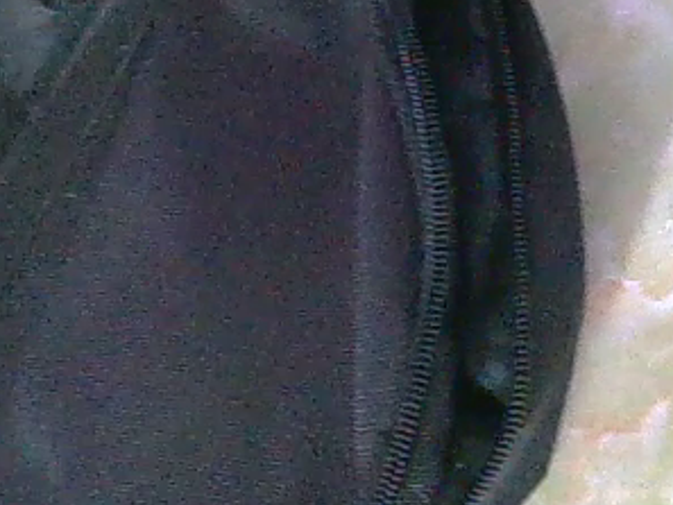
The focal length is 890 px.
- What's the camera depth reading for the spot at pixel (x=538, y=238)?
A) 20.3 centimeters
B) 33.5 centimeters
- A) 20.3 centimeters
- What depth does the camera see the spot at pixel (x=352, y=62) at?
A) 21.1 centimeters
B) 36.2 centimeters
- A) 21.1 centimeters
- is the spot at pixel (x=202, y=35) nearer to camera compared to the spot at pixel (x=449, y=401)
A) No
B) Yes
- A) No
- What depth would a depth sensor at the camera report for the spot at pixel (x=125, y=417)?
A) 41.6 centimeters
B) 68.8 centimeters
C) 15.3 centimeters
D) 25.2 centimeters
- D) 25.2 centimeters
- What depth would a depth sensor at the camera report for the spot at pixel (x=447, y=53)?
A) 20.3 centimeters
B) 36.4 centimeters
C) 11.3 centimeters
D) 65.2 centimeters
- A) 20.3 centimeters
